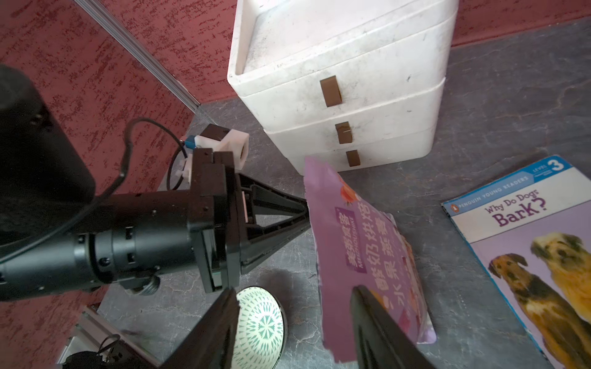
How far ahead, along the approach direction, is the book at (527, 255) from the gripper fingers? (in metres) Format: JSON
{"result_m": 0.14}
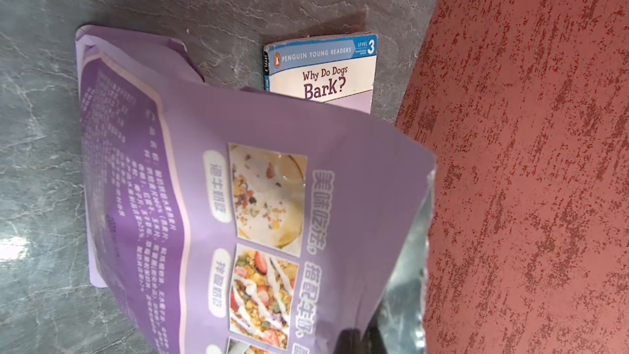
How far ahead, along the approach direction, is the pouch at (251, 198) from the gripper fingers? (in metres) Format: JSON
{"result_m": 0.03}
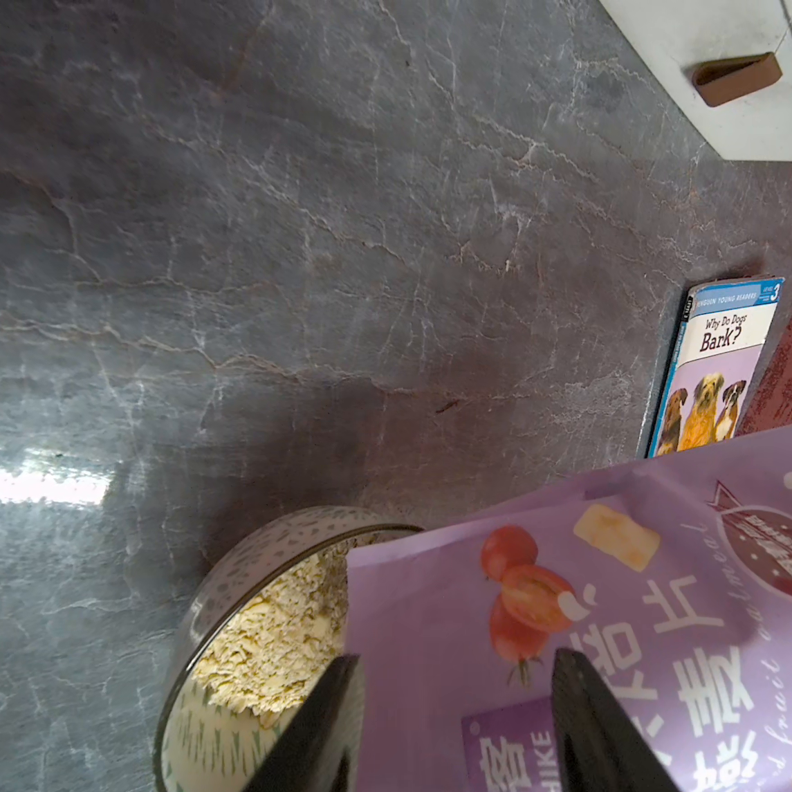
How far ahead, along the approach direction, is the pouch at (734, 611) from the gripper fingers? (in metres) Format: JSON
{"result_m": 0.03}
